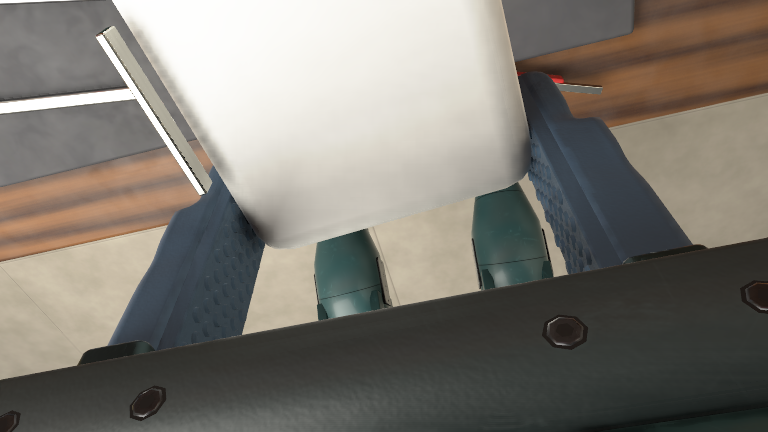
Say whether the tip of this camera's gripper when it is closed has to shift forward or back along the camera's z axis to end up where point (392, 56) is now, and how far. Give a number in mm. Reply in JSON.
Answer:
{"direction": "back", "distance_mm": 49}

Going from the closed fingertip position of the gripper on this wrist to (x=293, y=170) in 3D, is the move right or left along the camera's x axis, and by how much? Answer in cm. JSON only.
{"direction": "left", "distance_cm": 2.0}

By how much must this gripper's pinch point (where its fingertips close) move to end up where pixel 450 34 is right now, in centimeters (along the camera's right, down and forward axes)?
(1.2, -1.2, -5.1)

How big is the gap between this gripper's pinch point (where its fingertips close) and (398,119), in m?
0.04

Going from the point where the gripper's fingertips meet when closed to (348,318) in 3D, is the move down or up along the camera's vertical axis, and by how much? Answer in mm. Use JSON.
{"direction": "down", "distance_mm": 35}

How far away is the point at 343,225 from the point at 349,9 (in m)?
0.05

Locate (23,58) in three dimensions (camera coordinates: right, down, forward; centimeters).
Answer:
(-35.7, -15.6, 53.1)

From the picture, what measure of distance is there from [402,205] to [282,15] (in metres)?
0.05

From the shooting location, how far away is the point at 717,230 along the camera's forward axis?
5.442ft

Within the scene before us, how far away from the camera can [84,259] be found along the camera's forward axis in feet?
5.59

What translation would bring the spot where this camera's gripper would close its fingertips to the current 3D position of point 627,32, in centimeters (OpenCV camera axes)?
(23.7, -15.7, 37.0)

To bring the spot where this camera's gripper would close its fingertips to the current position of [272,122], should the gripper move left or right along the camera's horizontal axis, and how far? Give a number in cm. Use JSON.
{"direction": "left", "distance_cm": 2.3}

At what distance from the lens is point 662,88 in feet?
1.87

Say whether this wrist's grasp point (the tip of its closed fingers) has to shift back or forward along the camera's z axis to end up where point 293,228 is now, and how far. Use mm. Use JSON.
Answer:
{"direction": "back", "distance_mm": 26}

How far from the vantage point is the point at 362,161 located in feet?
0.38

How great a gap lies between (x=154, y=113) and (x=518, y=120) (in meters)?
0.07

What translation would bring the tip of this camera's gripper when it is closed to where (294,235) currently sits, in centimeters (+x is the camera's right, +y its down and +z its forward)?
(-2.1, 2.6, -2.4)

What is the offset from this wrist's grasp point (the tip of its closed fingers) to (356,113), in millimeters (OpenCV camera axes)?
(-6, 1, -42)

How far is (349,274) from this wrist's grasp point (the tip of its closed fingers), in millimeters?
698

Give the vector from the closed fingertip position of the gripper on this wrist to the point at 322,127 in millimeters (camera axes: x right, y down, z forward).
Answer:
(-13, 3, -41)
